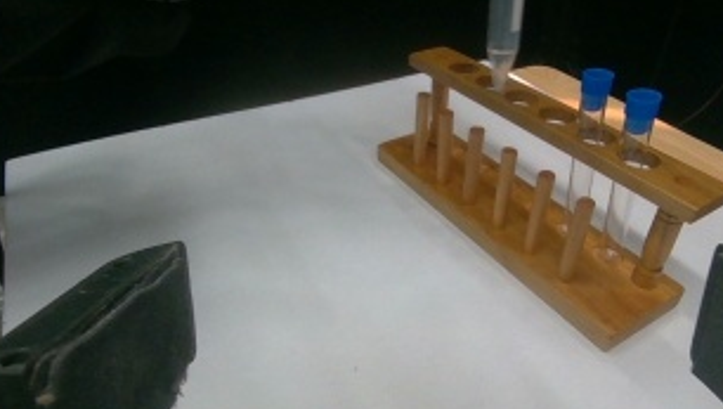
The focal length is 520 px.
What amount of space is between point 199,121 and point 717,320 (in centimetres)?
48.6

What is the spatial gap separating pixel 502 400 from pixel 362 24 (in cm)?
111.7

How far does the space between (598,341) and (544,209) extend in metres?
0.080

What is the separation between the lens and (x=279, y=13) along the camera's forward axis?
112.3 cm

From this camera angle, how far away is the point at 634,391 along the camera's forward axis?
0.252 meters

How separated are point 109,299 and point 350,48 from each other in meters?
1.242

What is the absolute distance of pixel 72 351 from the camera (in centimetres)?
6.0

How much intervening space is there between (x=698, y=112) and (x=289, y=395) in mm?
1514

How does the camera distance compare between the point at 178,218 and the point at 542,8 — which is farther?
the point at 542,8

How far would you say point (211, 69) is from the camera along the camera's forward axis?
1.119m

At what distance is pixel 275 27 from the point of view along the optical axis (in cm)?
113.3

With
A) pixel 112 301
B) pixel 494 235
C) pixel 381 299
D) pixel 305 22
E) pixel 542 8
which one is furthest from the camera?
pixel 542 8

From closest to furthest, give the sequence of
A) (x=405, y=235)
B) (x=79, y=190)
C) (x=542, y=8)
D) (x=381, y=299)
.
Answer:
(x=381, y=299) → (x=405, y=235) → (x=79, y=190) → (x=542, y=8)

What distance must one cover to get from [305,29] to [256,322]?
983mm

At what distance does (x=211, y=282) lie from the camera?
0.327m

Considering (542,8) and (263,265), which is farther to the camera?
(542,8)

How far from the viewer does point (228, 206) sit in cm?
39.3

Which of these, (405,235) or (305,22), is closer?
(405,235)

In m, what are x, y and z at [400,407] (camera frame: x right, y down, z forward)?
(0.020, 0.101, 0.249)

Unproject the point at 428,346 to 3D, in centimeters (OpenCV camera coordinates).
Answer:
(3.8, 7.9, 28.0)

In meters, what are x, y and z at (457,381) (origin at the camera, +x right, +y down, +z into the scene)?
(0.050, 0.092, 0.261)

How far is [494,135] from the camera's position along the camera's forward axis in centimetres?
46.7

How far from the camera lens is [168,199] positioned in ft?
1.320
